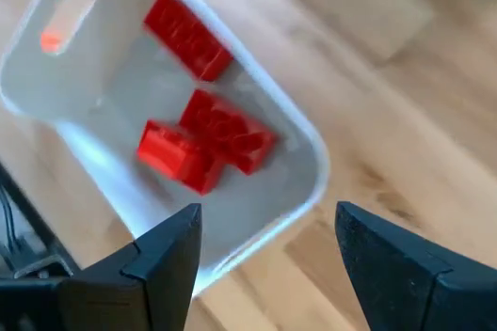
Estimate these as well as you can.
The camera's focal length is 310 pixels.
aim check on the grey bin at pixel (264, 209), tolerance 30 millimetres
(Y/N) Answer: N.
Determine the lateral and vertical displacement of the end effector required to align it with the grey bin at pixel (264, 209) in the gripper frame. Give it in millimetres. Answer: 6 millimetres right, 56 millimetres down.
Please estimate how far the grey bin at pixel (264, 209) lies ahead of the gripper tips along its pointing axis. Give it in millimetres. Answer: ~105 millimetres.
